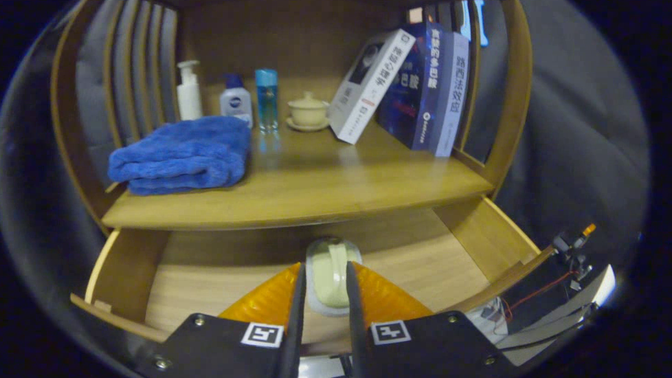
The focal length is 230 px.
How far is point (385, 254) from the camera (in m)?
0.316
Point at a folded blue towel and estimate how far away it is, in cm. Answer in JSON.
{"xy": [181, 154], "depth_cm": 21.7}
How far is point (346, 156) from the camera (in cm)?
34.4
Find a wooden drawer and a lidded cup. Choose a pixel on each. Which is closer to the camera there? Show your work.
Wooden drawer: pixel (473, 229), depth ~ 29.5 cm
Lidded cup: pixel (308, 110), depth ~ 39.6 cm
Compare the depths: 29.5 < 39.6
Closer to the camera: wooden drawer
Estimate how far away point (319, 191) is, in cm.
25.6
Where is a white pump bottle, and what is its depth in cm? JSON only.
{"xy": [189, 91], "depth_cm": 33.7}
